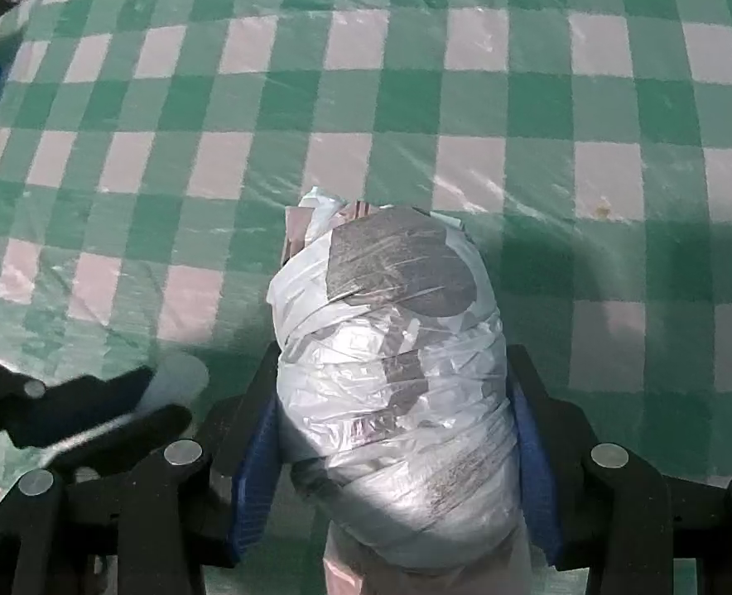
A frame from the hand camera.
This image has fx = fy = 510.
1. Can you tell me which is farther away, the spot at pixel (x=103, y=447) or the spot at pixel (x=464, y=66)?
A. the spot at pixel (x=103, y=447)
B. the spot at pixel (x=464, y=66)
B.
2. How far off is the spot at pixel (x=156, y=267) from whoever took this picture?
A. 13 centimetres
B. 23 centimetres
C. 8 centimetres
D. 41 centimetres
B.
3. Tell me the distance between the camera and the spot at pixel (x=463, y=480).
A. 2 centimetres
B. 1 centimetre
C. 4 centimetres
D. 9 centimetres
D.
